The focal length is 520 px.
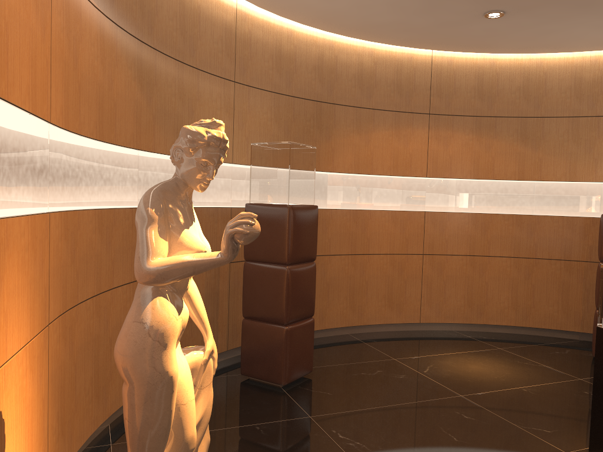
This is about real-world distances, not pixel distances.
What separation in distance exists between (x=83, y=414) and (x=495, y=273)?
490cm

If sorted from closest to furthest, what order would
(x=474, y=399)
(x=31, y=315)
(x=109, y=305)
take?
1. (x=31, y=315)
2. (x=109, y=305)
3. (x=474, y=399)

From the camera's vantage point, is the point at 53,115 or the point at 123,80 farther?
the point at 123,80

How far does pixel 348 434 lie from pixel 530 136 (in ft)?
14.3

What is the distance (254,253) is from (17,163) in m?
2.51

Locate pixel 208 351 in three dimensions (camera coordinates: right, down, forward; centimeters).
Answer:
(-39, 52, 217)

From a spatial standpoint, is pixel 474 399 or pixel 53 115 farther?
pixel 474 399

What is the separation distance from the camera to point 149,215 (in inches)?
69.9

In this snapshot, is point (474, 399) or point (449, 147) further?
point (449, 147)

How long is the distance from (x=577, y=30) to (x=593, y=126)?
1257 millimetres

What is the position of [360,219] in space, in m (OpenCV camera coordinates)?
(0.68, -0.08, 5.97)

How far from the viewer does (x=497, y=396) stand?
4241 mm

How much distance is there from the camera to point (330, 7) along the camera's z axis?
4798mm

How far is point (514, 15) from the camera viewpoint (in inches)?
190

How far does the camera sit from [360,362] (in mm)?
5020

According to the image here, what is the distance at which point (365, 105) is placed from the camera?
5.90 m

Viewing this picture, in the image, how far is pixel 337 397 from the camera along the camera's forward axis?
410 centimetres

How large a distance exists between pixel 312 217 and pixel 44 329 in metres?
2.47

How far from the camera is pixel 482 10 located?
4.73 m

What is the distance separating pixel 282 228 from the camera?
4161 mm

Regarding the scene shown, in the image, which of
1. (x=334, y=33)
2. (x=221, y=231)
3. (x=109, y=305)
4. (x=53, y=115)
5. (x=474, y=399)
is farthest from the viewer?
(x=334, y=33)

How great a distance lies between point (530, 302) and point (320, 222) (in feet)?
9.03

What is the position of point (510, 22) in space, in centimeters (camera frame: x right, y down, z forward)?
(200, -196, 501)
